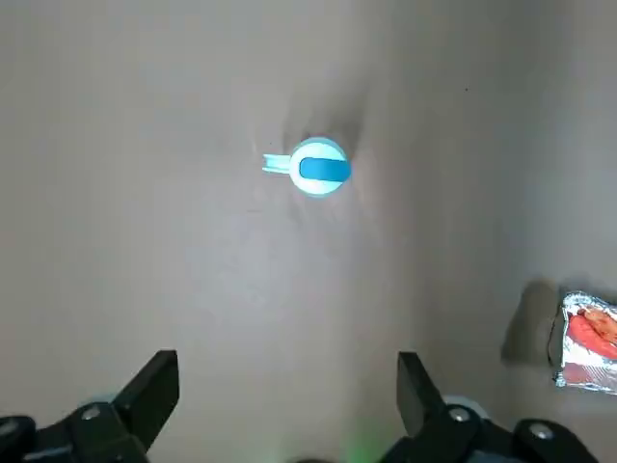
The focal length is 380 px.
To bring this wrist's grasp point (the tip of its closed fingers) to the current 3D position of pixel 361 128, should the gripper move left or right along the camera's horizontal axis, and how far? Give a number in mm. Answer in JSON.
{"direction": "right", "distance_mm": 85}

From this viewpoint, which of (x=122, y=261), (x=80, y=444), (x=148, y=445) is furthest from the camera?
(x=122, y=261)

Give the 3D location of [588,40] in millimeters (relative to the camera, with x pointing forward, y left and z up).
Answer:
(529, -396, 279)

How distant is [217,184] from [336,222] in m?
0.198

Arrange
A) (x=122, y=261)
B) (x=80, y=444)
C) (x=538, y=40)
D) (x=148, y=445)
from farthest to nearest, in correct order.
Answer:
(x=122, y=261)
(x=538, y=40)
(x=148, y=445)
(x=80, y=444)

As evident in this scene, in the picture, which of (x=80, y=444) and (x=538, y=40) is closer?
(x=80, y=444)

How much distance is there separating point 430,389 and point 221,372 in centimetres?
61.5

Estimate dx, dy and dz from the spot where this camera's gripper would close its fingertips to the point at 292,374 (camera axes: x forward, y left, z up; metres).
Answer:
(0.500, 0.023, -0.192)

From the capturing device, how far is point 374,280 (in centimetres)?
61.5

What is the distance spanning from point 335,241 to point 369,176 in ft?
0.381

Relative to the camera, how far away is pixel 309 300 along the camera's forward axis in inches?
24.64

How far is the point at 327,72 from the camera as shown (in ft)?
1.807

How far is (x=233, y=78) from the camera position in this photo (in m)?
0.557

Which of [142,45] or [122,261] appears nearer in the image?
[142,45]

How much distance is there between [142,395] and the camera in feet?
0.366

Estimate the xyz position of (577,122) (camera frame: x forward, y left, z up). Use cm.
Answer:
(55.2, -39.9, 17.1)

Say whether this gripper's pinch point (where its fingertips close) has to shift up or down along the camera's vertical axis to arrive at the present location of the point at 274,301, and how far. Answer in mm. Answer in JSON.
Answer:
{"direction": "down", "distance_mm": 58}

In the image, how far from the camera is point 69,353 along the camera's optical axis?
664mm

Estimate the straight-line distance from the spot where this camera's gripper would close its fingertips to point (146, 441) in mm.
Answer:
61

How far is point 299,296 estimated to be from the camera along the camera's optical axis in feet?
2.051

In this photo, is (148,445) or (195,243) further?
(195,243)

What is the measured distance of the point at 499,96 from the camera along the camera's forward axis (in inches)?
21.59

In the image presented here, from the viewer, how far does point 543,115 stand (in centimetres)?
55.2

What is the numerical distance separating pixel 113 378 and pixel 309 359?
36.0 centimetres

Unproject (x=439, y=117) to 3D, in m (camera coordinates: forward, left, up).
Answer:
(0.558, -0.193, 0.179)

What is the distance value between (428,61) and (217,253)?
0.437 metres

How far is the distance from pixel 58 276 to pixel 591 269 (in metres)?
0.886
